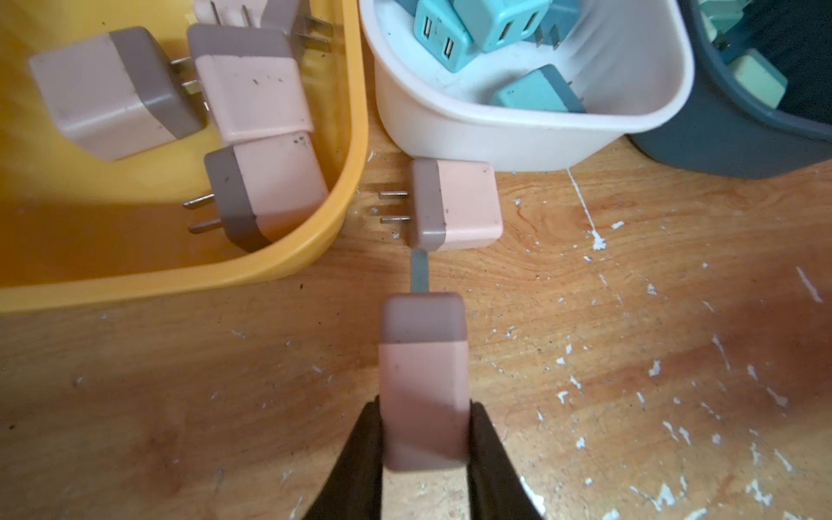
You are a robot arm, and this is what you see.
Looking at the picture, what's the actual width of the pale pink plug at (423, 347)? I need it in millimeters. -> About 25 millimeters
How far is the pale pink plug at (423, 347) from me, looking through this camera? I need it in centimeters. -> About 8.1 centimeters
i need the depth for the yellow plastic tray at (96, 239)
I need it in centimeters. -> About 13.3 centimeters
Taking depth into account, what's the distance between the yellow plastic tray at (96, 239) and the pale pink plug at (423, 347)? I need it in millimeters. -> About 161 millimeters
